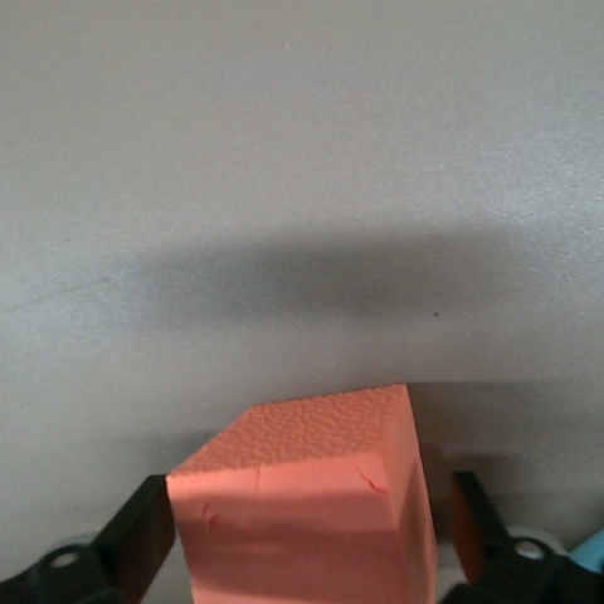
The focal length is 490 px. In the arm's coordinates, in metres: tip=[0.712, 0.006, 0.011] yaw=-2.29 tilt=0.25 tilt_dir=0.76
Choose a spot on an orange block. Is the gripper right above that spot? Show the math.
Orange block: at (301, 506)
Going straight down, the gripper lands at: (313, 481)
Error right in the picture ≈ 0.012 m (as if seen from straight overhead; perspective puts the point's pixel left of the landing spot)
Error up in the picture ≈ 0.016 m (as if seen from straight overhead; perspective puts the point's pixel below the landing spot)
Picture right, in the arm's axes = (cos(yaw), sin(yaw)) = (cos(-2.29), sin(-2.29)) = (-0.659, -0.752)
Picture up, in the arm's axes = (-sin(yaw), cos(yaw)) = (0.752, -0.659)
Move = error right × picture right + error up × picture up = 0.012 × (-0.659, -0.752) + 0.016 × (0.752, -0.659) = (0.004, -0.020) m
Target = tip + move = (0.712, 0.006) + (0.004, -0.020) = (0.716, -0.014) m
Length of the move = √(0.004² + (-0.020)²) = 0.02040 m
Lined up (within 0.02 m)? 0.02040 ≥ 0.02, so no
